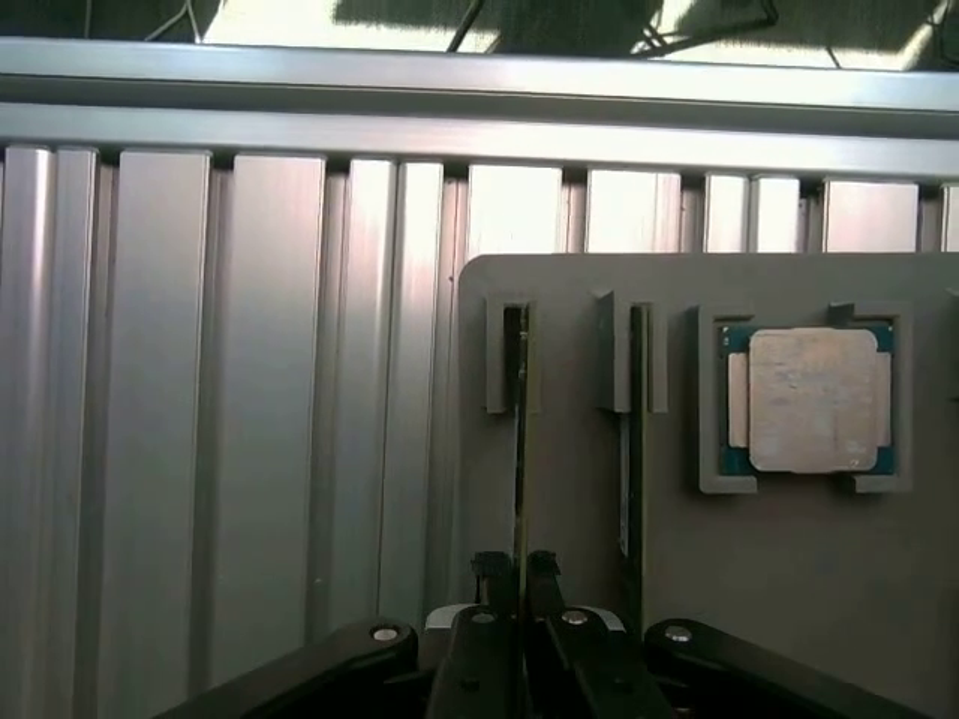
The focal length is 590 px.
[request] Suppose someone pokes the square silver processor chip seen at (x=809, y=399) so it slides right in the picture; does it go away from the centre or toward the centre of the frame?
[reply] away from the centre
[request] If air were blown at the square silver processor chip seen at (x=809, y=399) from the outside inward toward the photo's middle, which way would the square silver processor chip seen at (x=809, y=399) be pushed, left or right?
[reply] left
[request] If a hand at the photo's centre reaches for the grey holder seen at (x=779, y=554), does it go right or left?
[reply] right
